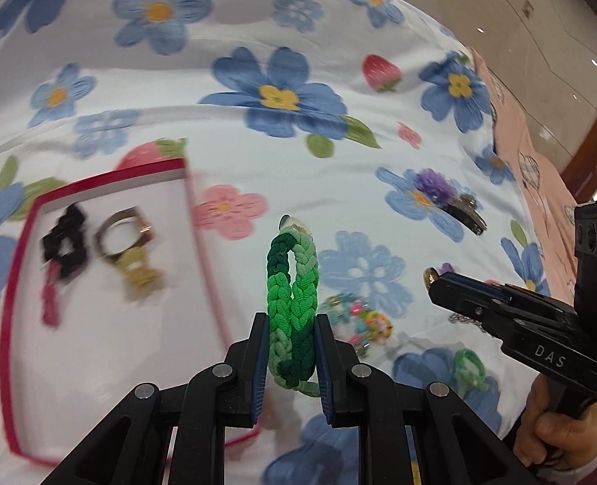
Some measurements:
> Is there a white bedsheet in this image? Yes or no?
Yes
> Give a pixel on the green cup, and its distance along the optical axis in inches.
The camera can't see the green cup from here.
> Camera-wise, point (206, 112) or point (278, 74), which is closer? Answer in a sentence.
It looks like point (206, 112) is nearer.
